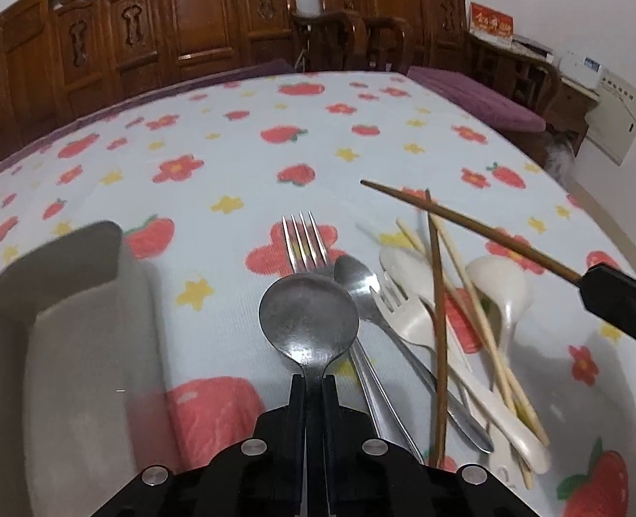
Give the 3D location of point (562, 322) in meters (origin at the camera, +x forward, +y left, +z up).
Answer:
(0.189, -0.189, -0.041)

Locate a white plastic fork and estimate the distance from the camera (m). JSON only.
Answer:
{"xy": [406, 311], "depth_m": 0.183}

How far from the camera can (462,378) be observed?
15.1 cm

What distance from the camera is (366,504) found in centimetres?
5.8

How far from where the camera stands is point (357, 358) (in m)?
0.166

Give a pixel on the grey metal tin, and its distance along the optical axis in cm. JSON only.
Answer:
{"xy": [70, 347], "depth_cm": 16.1}

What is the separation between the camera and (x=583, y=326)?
7.39 inches

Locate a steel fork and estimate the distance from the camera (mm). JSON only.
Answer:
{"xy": [304, 243], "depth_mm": 227}

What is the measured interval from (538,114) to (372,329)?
1.250 meters

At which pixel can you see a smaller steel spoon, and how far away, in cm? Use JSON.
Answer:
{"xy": [359, 280], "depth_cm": 19.1}

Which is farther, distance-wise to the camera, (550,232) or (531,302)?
(550,232)

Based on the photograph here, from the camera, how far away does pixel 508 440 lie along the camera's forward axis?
12.7cm

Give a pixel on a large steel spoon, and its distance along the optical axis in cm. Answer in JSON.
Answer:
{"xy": [309, 316], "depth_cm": 13.8}

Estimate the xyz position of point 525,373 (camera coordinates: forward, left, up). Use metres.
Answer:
(0.162, -0.133, -0.068)

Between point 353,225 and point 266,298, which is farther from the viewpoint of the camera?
point 353,225

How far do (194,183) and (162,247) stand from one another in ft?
0.285

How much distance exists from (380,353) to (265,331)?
73 mm

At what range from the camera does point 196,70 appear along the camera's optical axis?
0.964m

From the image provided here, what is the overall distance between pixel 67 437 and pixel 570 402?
319 mm

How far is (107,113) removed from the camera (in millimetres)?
819

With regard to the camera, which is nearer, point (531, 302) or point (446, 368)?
point (446, 368)

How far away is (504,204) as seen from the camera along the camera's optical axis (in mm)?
286
